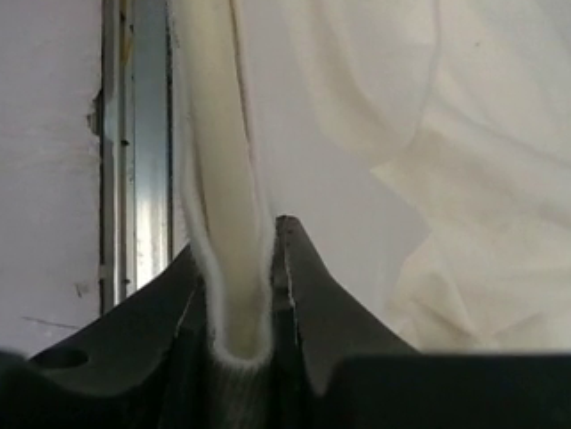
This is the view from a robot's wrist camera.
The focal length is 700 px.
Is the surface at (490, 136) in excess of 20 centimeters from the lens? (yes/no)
yes
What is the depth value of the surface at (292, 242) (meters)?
0.12 meters
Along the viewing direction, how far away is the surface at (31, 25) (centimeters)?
42 centimeters
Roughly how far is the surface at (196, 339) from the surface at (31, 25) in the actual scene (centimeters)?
38 centimeters
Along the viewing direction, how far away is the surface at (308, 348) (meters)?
0.08 meters
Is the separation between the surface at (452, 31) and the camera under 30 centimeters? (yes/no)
no
